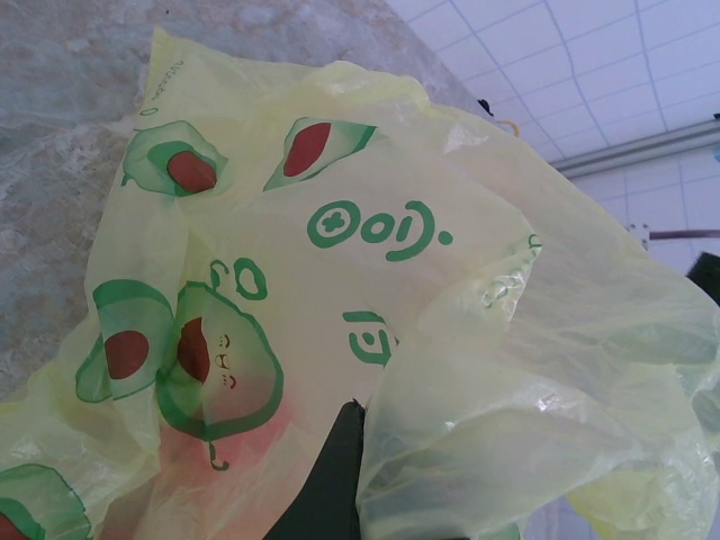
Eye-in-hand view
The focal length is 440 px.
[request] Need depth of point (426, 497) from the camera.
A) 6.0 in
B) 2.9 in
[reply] B)
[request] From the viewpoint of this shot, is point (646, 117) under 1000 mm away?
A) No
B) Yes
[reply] B)
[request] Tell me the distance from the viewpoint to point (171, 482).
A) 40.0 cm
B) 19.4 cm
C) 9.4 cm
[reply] B)
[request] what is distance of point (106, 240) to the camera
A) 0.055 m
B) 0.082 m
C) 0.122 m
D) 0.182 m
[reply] D)
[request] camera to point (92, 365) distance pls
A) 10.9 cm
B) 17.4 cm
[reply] B)
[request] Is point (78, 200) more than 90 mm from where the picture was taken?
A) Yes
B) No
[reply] A)
